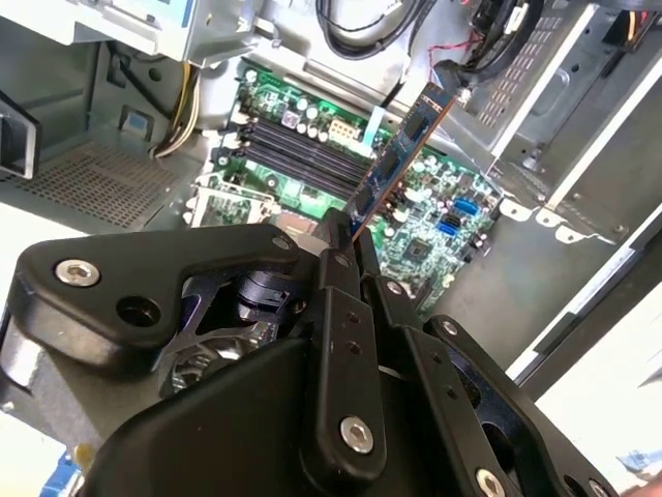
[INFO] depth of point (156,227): 277 millimeters
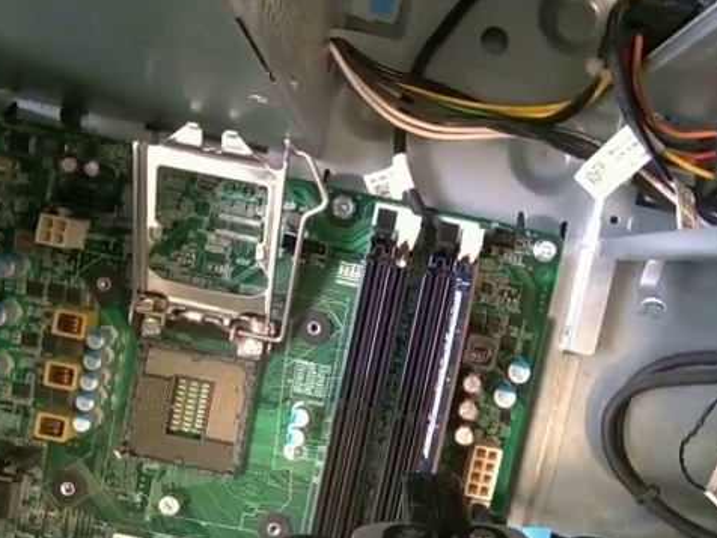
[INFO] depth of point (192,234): 212 millimeters
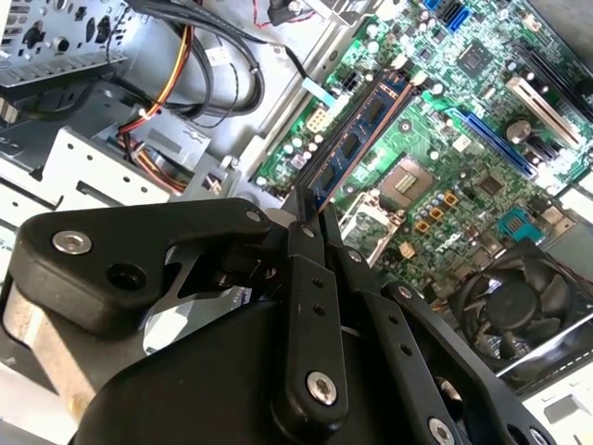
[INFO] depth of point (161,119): 278 millimeters
